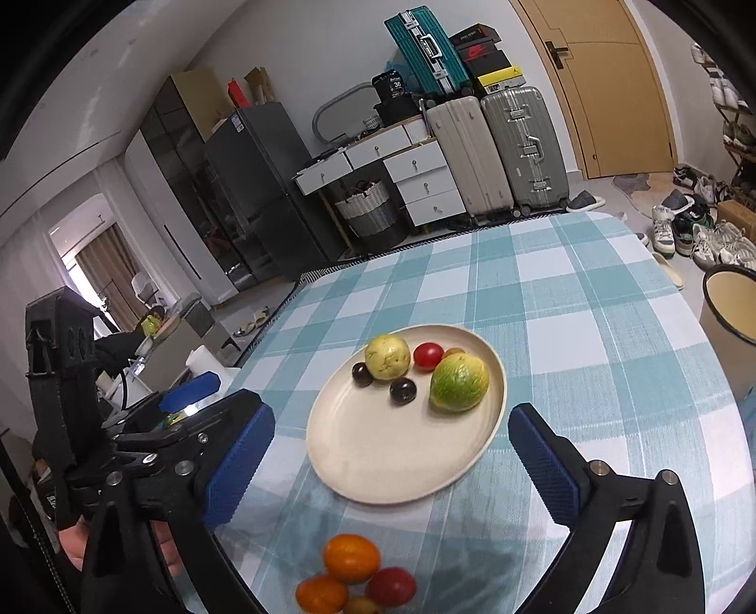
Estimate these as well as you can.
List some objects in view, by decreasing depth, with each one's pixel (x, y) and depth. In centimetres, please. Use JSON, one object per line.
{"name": "gray suitcase", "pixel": [459, 127], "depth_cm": 125.7}
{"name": "gray suitcase", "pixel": [519, 119], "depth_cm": 110.9}
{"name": "dark purple grape", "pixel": [361, 376], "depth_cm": 31.3}
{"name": "red tomato", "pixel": [426, 356], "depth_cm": 28.5}
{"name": "yellow-green round fruit", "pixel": [387, 356], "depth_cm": 28.3}
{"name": "dark purple grape", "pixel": [403, 390], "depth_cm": 26.9}
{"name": "beige plate", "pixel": [367, 448], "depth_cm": 25.5}
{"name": "yellow-green round fruit", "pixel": [459, 382], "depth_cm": 21.7}
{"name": "orange fruit", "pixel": [348, 558], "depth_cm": 14.9}

